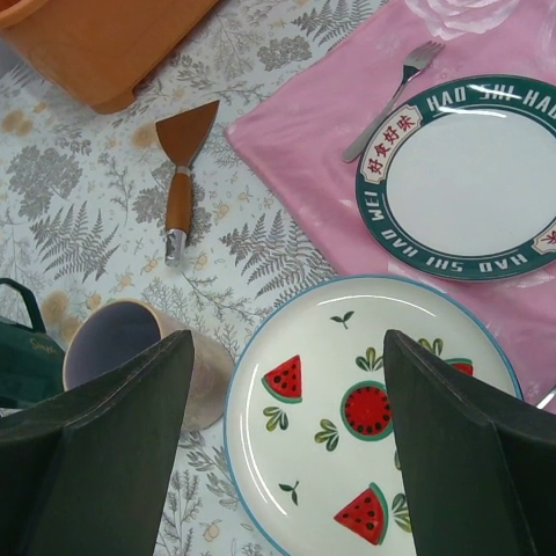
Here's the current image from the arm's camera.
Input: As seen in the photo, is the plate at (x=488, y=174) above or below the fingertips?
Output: In the photo, the plate at (x=488, y=174) is above the fingertips.
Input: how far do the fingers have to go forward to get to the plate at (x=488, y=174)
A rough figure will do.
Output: 0.24 metres in the pointing direction.
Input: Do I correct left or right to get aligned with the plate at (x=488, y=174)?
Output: Right, as far as I can tell.
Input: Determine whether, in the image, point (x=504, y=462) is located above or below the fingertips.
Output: Point (x=504, y=462) appears below the fingertips in the image.
